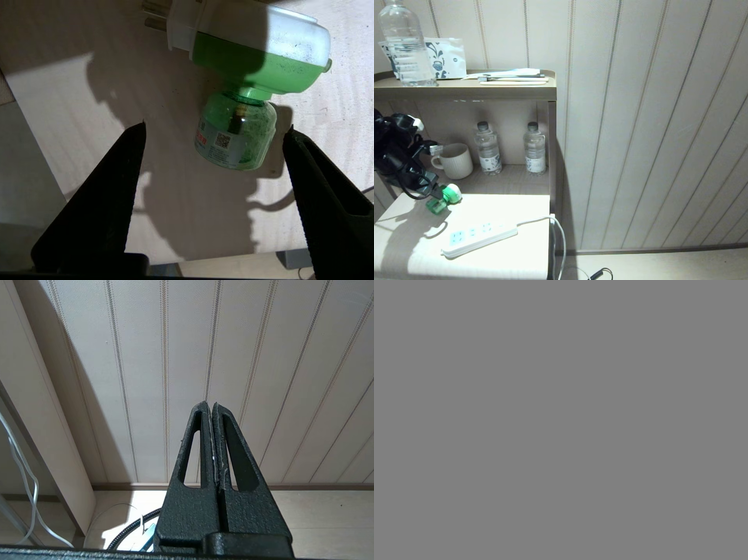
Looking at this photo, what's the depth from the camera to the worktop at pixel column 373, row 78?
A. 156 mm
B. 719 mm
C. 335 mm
A

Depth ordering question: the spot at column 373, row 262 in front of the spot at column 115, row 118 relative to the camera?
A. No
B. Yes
B

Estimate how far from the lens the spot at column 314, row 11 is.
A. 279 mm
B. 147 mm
B

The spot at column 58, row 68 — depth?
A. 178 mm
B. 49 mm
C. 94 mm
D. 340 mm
A

